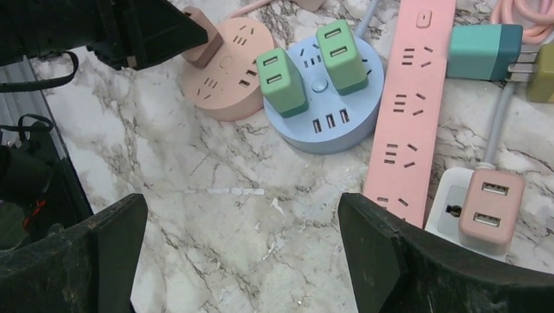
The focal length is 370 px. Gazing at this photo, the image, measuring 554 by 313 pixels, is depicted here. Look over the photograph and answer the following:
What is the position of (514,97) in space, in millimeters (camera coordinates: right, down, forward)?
(181, -46, 291)

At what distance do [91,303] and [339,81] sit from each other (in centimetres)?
24.0

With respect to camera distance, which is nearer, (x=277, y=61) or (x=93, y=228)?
(x=93, y=228)

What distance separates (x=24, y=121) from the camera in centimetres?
52.9

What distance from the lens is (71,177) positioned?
45.2cm

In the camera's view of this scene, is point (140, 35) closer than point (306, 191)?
Yes

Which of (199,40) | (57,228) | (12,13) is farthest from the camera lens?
(57,228)

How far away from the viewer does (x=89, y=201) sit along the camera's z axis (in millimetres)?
429

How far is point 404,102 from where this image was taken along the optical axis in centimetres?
29.3

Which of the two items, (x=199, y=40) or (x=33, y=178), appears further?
(x=33, y=178)

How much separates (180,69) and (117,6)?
0.554 feet

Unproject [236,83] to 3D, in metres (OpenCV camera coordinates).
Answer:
(-0.040, -0.072, 0.365)

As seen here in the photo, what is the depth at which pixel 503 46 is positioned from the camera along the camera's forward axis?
268mm

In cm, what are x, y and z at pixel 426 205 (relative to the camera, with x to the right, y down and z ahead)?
(10.4, 3.4, 26.4)

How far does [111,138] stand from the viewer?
0.450 meters

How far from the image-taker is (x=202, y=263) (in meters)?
0.345

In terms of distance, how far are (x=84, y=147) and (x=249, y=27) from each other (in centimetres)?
26.3

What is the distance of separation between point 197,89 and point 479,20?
0.267m

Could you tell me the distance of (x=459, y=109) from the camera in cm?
30.4

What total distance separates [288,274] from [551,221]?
0.192 m

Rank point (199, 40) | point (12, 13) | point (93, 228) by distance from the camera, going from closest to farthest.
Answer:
point (93, 228) < point (12, 13) < point (199, 40)

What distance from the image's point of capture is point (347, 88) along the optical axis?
0.990ft

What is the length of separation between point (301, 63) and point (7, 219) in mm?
438
